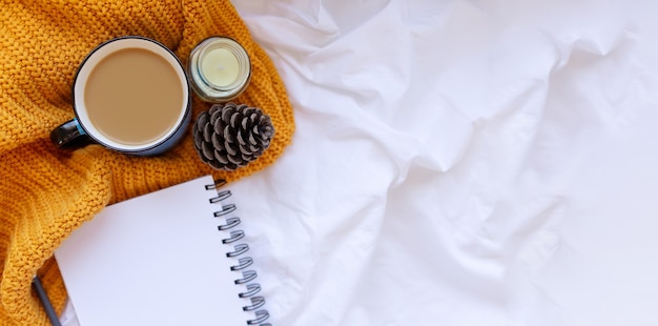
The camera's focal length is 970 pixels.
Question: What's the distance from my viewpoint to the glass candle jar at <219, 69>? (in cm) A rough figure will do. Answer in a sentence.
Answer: I'd estimate 77 cm.

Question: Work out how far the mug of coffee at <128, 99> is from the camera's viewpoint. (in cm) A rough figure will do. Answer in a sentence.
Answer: I'd estimate 75 cm.

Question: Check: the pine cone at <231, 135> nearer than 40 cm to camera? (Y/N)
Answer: N

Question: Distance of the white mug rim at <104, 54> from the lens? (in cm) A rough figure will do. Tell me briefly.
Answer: Around 74 cm.

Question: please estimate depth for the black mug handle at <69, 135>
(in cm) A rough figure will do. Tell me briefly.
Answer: About 73 cm from the camera.

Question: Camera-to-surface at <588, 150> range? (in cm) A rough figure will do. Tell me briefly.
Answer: Somewhere near 81 cm.

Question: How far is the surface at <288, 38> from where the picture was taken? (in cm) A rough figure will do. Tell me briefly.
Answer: About 80 cm.

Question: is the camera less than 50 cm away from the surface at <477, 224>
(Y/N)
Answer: N

